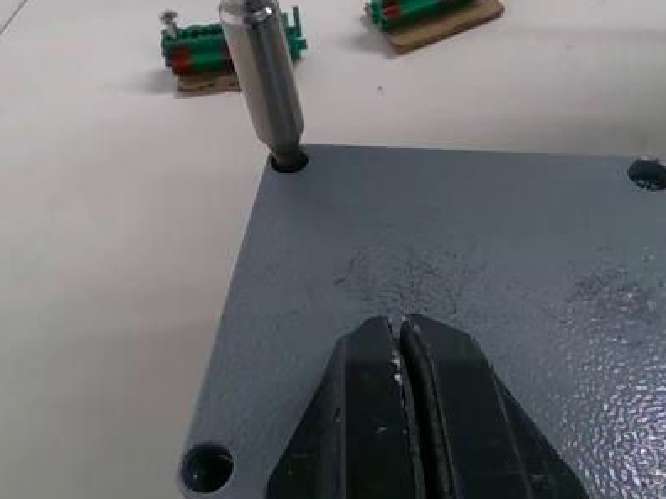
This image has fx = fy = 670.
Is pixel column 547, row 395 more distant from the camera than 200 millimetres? No
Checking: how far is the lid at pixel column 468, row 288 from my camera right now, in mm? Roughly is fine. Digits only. 108
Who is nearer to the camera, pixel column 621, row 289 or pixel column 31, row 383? pixel column 621, row 289
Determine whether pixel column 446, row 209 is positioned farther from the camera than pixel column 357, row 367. Yes
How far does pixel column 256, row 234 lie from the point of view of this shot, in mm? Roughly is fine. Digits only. 119
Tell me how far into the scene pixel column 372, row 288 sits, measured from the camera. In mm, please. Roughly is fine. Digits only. 110
